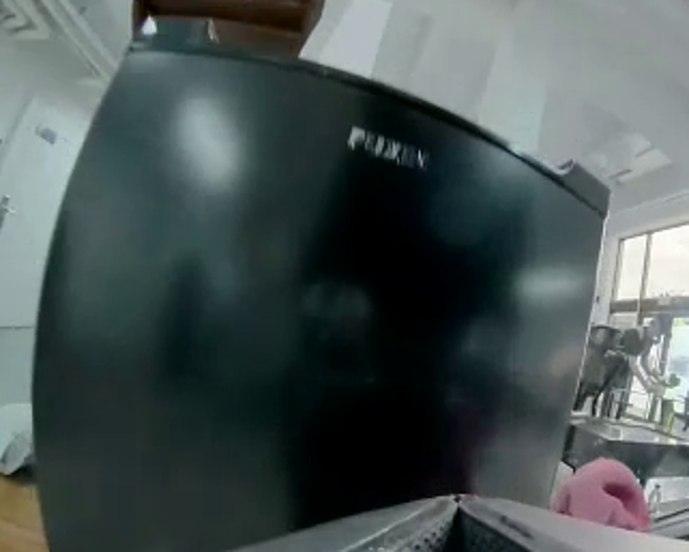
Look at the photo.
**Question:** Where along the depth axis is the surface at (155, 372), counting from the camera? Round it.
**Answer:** around 19 centimetres

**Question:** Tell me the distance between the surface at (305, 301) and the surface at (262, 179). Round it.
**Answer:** around 8 centimetres

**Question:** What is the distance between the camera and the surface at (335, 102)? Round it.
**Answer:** around 21 centimetres

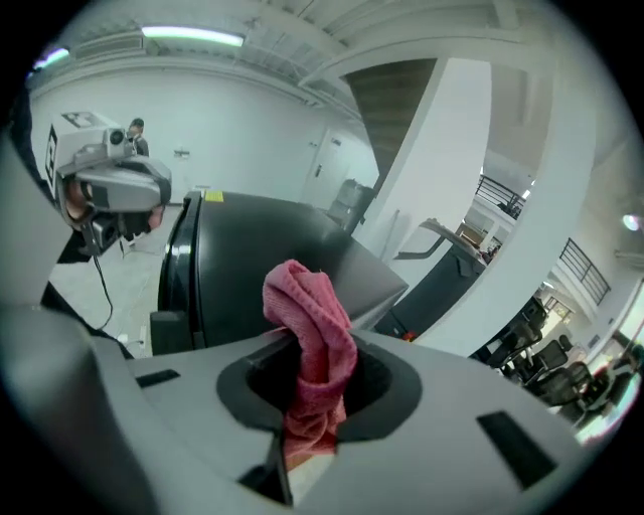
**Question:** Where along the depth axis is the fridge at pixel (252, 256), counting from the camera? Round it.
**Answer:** around 21 centimetres

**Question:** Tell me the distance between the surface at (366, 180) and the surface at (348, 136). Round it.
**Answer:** around 154 centimetres

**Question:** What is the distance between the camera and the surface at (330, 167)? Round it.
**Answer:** around 362 centimetres

